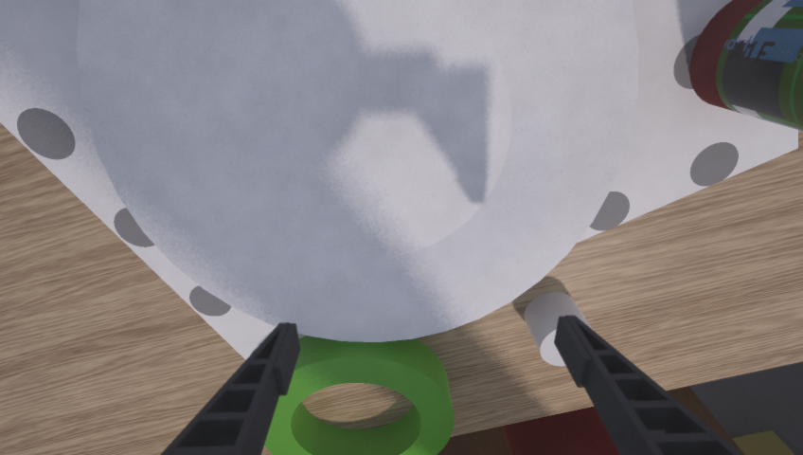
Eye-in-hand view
What lateral and vertical jog brings the TCP onto the line toward the plate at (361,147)? Answer: Left: 26 mm, then up: 54 mm
By how much, and which way, is the cylinder off to the side of the gripper? Answer: Right: 67 mm
Hey, is the roll of tape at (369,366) within 110 mm of your fingertips right now? Answer: Yes
Relative to my gripper, is point (312,222) on the left or the right? Answer: Left
would 100 mm of forward travel leave the gripper short of the plate Answer: No
So how far away from us is point (312,222) in this picture? Answer: 186 mm
